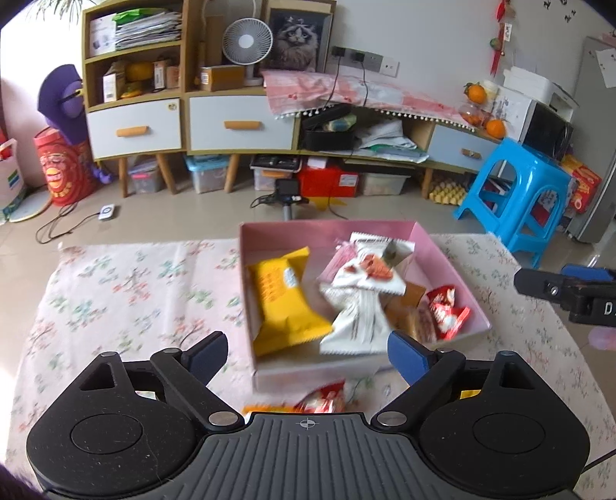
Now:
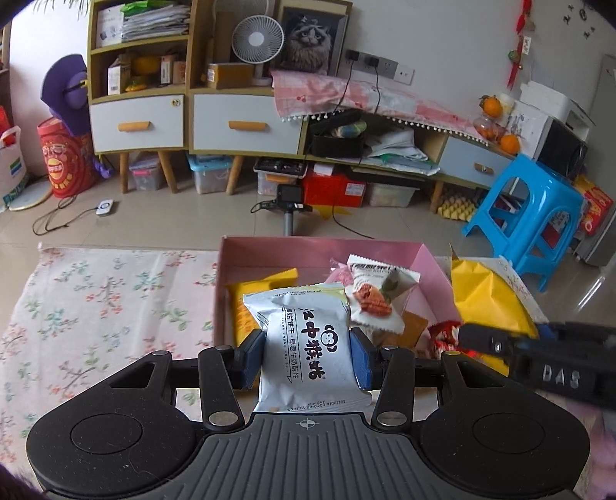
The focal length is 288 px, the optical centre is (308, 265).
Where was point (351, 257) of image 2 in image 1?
[353, 234]
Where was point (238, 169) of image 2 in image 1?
[235, 167]
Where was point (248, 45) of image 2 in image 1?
[238, 47]
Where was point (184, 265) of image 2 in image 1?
[204, 253]
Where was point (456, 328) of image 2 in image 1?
[452, 290]
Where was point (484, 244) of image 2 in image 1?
[476, 226]
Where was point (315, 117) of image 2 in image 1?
[306, 113]
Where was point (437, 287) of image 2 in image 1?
[432, 258]
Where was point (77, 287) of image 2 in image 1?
[102, 280]
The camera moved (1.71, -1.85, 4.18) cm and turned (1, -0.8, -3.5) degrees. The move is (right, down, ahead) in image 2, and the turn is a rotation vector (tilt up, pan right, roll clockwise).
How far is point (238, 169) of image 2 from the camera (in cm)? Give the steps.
Same point in image 1: (235, 167)
Lens distortion: too large to triangulate
Estimated depth ≈ 98.7 cm
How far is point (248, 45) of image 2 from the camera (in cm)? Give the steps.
Same point in image 1: (238, 47)
Lens distortion: too large to triangulate
Estimated depth ≈ 74.5 cm
